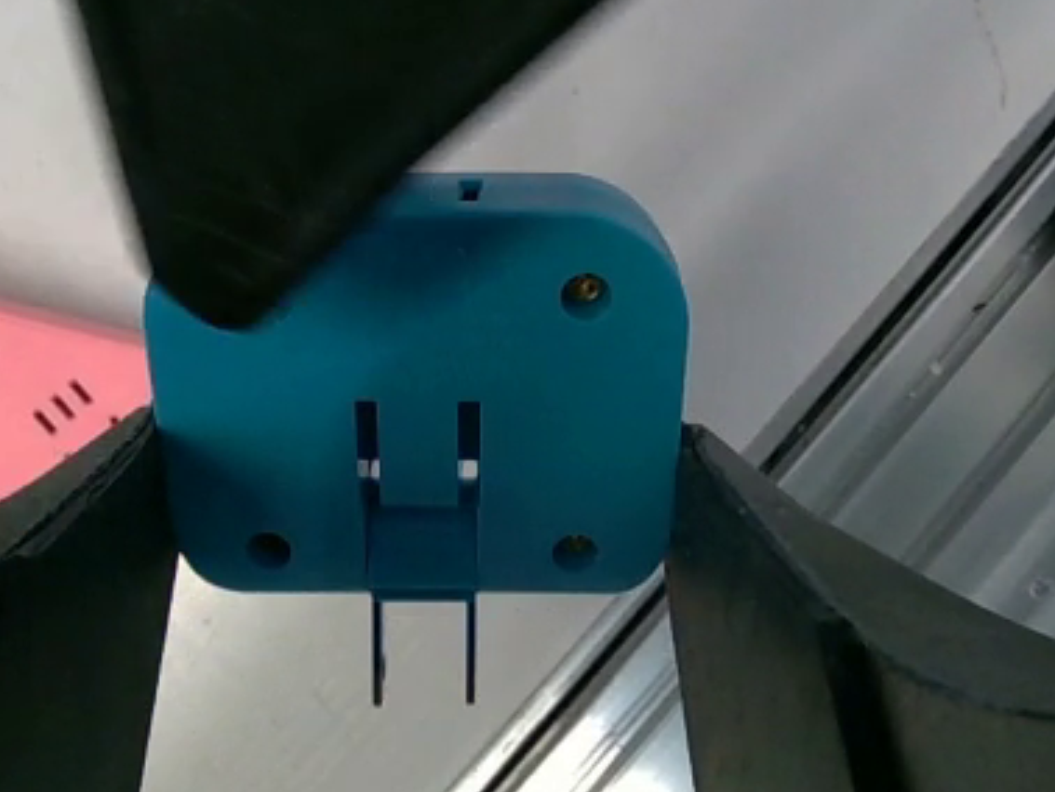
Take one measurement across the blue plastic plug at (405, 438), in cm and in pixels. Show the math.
Physical size ≈ 6.2 cm
Edge pixels: (166, 446), (679, 430)
Size in pixels = √((679 − 166)² + (446 − 430)²) = 513 px
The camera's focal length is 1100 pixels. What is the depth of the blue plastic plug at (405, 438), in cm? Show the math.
Distance from the camera = focal length × physical size / size in pixels = 1100 × 6.2 / 513 = 13.3 cm
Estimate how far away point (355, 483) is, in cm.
13.5
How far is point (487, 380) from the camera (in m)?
0.13
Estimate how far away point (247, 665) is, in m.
0.32
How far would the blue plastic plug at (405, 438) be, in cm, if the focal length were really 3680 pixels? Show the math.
Distance from the camera = focal length × physical size / size in pixels = 3680 × 6.2 / 513 = 44.5 cm
